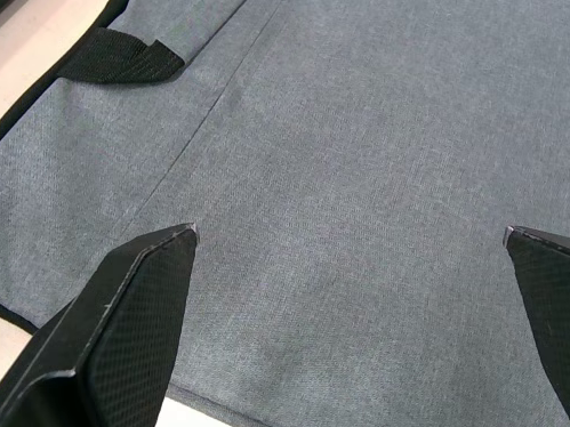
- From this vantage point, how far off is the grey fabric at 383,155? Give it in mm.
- ~220 millimetres
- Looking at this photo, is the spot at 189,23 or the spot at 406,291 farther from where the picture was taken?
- the spot at 189,23
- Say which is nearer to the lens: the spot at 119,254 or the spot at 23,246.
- the spot at 119,254
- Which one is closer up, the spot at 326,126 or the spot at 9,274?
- the spot at 9,274
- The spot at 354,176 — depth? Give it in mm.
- ~214 millimetres
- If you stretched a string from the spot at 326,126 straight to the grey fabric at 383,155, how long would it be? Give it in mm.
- ~32 millimetres
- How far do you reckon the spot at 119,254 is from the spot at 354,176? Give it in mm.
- ~151 millimetres
